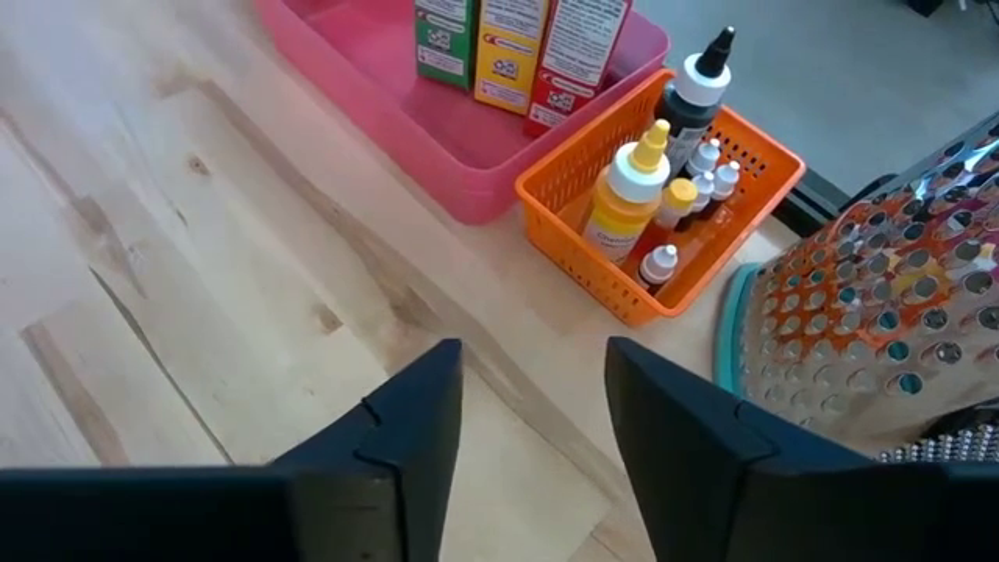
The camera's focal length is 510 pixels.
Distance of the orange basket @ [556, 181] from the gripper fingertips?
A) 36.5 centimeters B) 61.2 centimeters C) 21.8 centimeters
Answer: C
